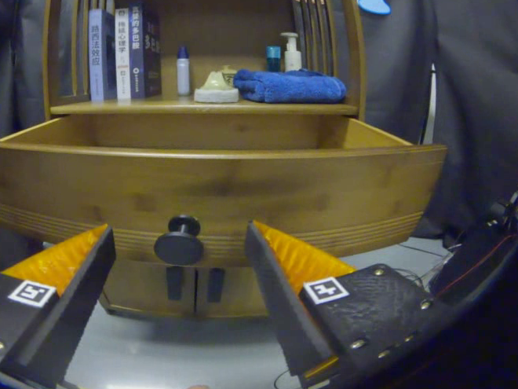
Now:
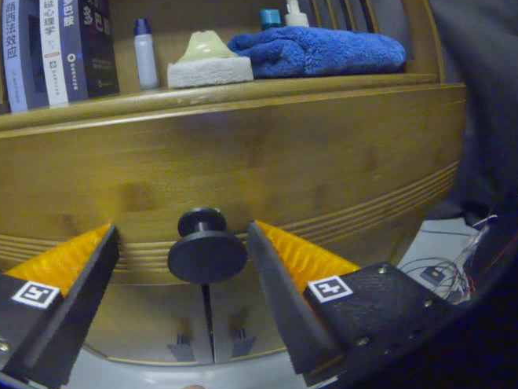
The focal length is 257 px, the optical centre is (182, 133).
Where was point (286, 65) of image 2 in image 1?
[256, 95]
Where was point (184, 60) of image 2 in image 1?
[203, 88]
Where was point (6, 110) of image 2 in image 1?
[88, 99]
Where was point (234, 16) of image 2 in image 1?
[251, 45]
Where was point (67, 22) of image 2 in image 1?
[135, 46]
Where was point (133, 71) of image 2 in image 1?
[173, 82]
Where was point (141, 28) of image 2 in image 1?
[182, 54]
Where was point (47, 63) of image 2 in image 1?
[119, 71]
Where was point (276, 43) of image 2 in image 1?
[254, 82]
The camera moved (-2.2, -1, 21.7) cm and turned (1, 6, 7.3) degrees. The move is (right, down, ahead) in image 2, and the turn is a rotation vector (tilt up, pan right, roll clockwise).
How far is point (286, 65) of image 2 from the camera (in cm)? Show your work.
In image 1: (256, 95)
Lens distortion: too large to triangulate
Estimated depth ≈ 20.1 cm
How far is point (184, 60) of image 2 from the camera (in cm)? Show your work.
In image 1: (203, 88)
Lens distortion: too large to triangulate
Estimated depth ≈ 20.6 cm
